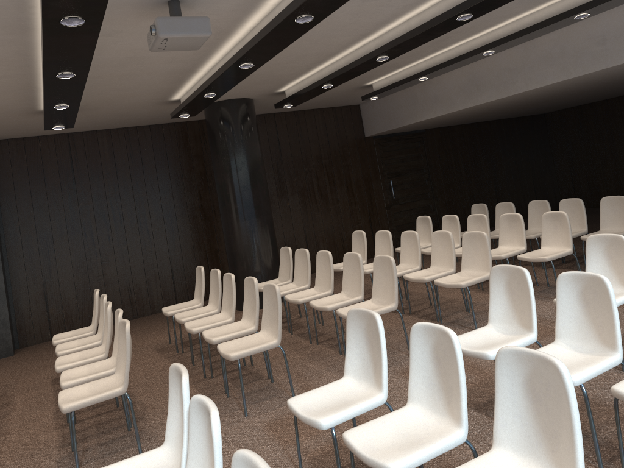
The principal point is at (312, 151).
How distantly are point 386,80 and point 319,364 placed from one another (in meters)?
4.79

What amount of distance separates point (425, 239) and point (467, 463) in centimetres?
634

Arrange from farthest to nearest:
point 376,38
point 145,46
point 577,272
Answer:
point 376,38, point 145,46, point 577,272

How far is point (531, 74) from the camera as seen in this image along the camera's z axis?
7.28 metres

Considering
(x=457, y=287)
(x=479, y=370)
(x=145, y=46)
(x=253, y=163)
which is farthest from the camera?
(x=253, y=163)

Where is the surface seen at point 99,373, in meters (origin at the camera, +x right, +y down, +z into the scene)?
(-1.72, 1.80, 4.31)

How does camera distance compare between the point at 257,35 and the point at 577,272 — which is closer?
the point at 577,272

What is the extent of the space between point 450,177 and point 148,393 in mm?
8523

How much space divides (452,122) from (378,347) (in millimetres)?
8745

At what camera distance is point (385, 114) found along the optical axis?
34.1ft

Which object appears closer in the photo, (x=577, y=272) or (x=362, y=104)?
(x=577, y=272)

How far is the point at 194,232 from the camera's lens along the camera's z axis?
30.5 ft

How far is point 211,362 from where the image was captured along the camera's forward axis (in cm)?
518

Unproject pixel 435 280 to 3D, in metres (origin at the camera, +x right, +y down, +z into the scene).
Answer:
(1.30, 1.36, 5.64)

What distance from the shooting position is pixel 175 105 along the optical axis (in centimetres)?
785

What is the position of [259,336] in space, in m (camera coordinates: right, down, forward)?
(-0.46, 1.61, 4.65)

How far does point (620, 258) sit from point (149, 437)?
3.92 metres

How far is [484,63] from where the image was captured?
8.01m

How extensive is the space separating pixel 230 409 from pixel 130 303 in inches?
195

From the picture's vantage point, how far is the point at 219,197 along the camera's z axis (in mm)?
8139

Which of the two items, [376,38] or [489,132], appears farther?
[489,132]

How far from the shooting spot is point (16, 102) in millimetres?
6008

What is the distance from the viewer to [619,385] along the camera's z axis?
2.62 metres
